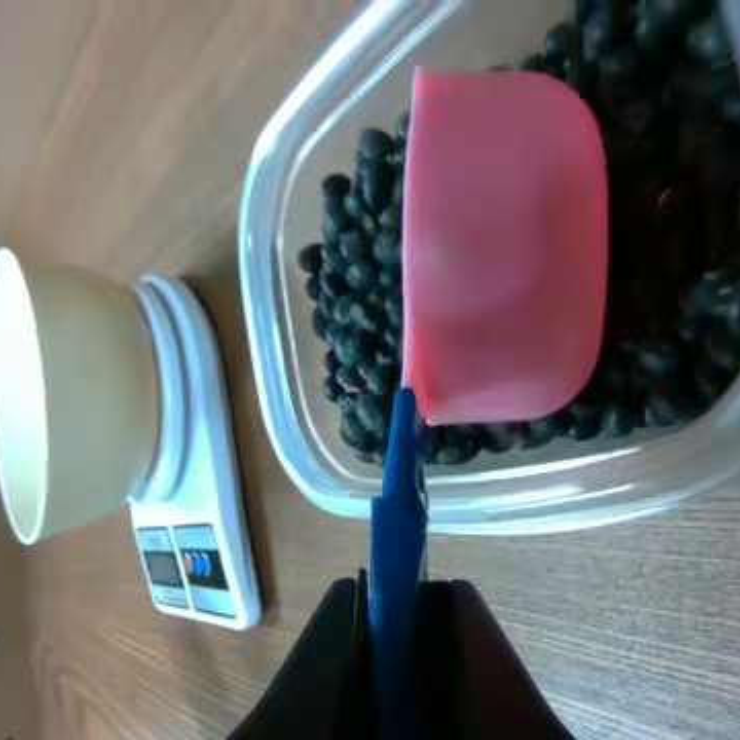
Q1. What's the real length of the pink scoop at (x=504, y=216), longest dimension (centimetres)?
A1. Approximately 6.6 cm

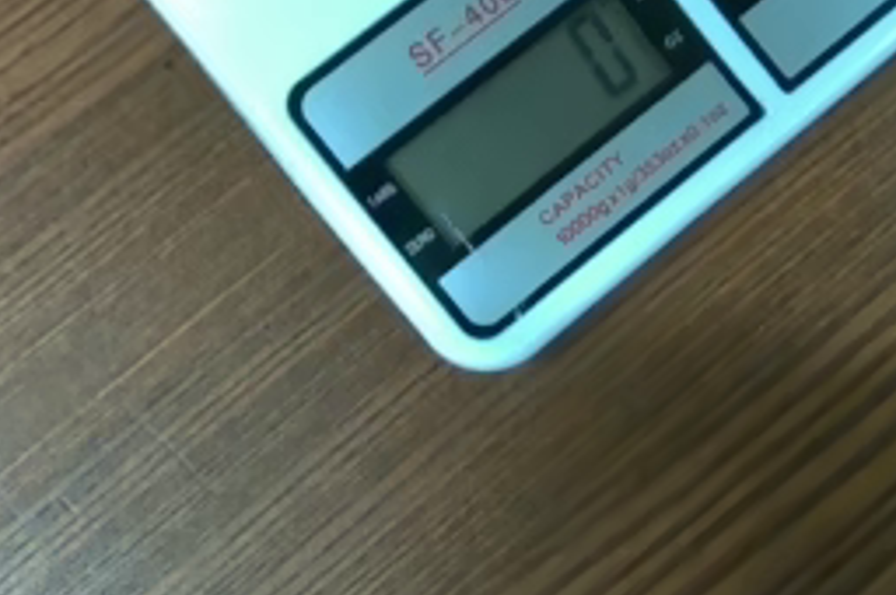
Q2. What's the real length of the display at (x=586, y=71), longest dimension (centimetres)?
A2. Approximately 5.1 cm

